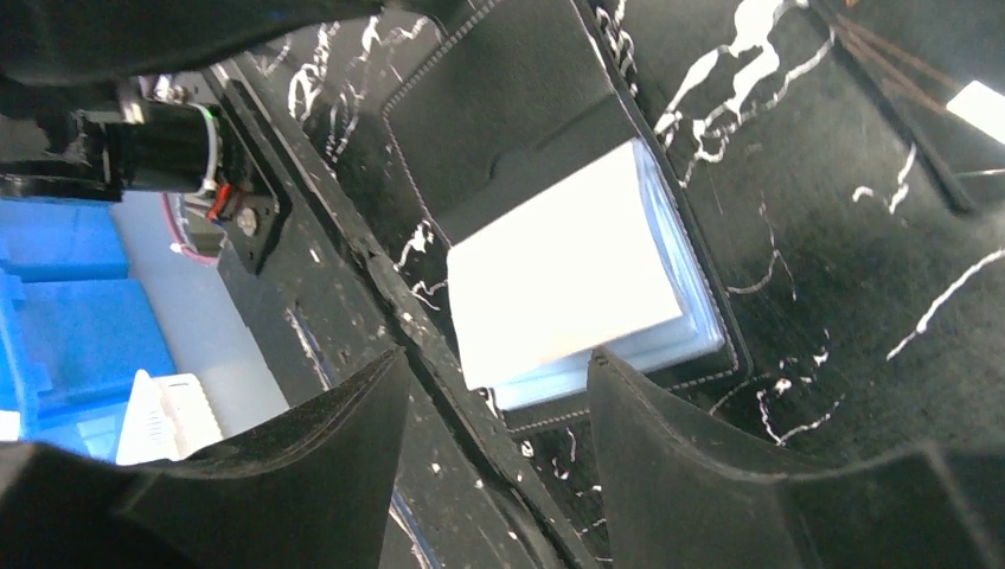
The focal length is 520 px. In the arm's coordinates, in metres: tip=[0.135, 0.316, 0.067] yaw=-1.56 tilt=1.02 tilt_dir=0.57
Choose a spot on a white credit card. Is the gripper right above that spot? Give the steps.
White credit card: pixel (559, 281)
Where the gripper would land: (562, 339)
Gap right in the picture: about -0.001 m
Gap up in the picture: about 0.020 m
Picture right, in the arm's axes = (cos(yaw), sin(yaw)) = (cos(-1.56), sin(-1.56)) = (0.011, -1.000)
Picture up, in the arm's axes = (-sin(yaw), cos(yaw)) = (1.000, 0.011)
Move = gap right * picture right + gap up * picture up = -0.001 * (0.011, -1.000) + 0.020 * (1.000, 0.011) = (0.020, 0.001) m
New position = tip + move = (0.135, 0.316) + (0.020, 0.001) = (0.155, 0.317) m
Length of the move = sqrt(0.020^2 + 0.001^2) = 0.02002 m
Lined up (within 0.02 m)? 0.02002 >= 0.02, so no
